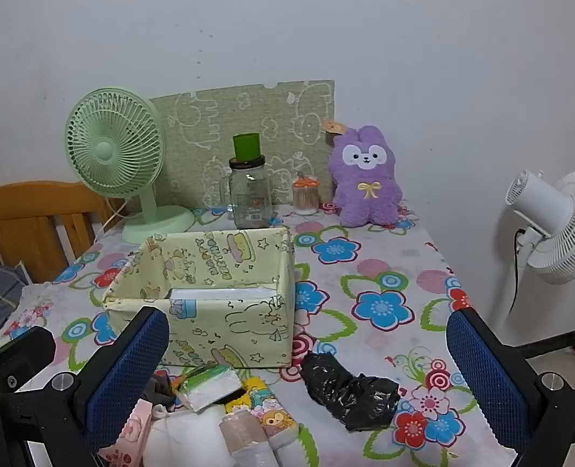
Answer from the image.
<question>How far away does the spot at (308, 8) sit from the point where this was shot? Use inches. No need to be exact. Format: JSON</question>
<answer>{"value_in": 24}</answer>
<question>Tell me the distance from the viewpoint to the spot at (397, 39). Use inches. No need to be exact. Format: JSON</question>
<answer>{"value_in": 24}</answer>
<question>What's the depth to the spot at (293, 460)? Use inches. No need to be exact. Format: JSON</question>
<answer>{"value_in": 9}</answer>
